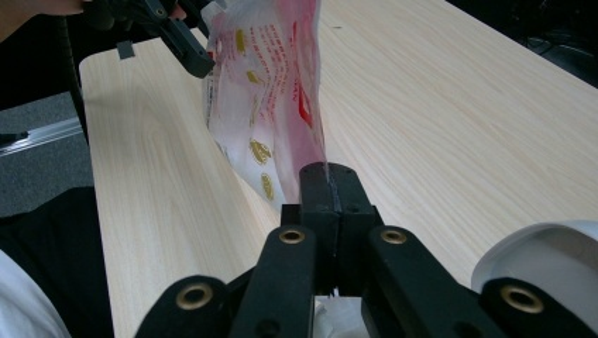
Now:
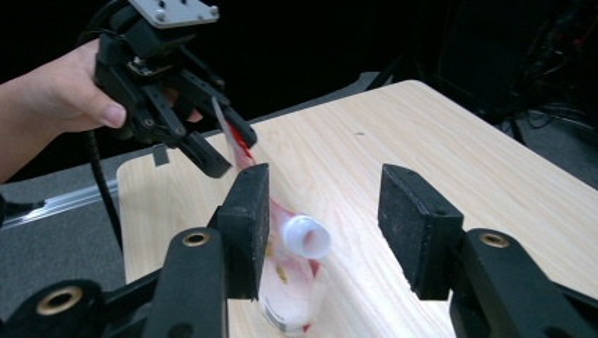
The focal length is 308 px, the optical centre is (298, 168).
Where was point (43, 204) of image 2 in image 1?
[26, 135]
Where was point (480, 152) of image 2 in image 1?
[461, 44]
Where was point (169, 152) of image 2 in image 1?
[135, 47]
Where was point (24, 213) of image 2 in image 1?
[8, 144]
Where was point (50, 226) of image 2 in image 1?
[36, 156]
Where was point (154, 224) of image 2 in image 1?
[119, 110]
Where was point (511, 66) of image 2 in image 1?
out of view
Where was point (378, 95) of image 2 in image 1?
out of view
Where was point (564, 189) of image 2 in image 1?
[543, 75]
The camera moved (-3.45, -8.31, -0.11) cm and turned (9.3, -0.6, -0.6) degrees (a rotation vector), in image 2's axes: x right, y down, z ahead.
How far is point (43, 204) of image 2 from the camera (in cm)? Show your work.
In image 1: (26, 135)
Lens distortion: small
Without the rotation = (26, 135) rotated by (-9.3, 0.6, 0.6) degrees = (33, 182)
Parallax in y = 182 - 204 = -22 px
Pixels from centre = 182 - 168 = 14 px
Depth = (focal length * move down - pixels from centre * move ahead) / parallax = (308 * (-8.31) - 14 * (-0.11)) / (-22) = (-2559.48 - (-1.54)) / (-22) = -2557.94 / (-22) = 116.3 cm
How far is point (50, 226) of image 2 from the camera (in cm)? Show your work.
In image 1: (36, 156)
Lens distortion: small
Without the rotation = (36, 156) rotated by (-9.3, 0.6, 0.6) degrees = (40, 203)
Parallax in y = 203 - 226 = -23 px
Pixels from centre = 203 - 168 = 35 px
Depth = (focal length * move down - pixels from centre * move ahead) / parallax = (308 * (-8.31) - 35 * (-0.11)) / (-23) = (-2559.48 - (-3.85)) / (-23) = -2555.63 / (-23) = 111.1 cm
